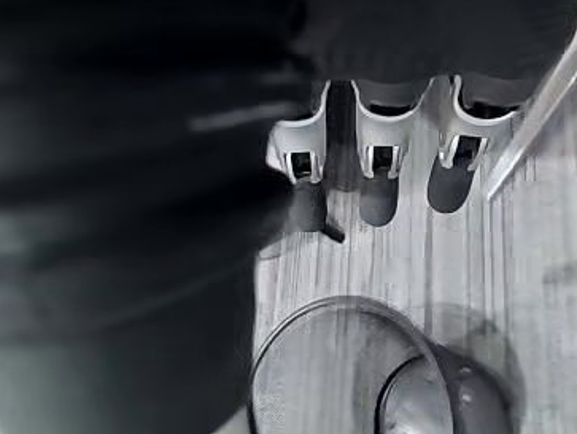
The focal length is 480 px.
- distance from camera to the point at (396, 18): 6.7 cm.
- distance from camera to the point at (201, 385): 6.2 cm.
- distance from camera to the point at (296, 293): 81.7 cm.
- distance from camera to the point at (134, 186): 5.3 cm.
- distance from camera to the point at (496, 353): 56.4 cm.
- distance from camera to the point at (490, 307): 58.6 cm.
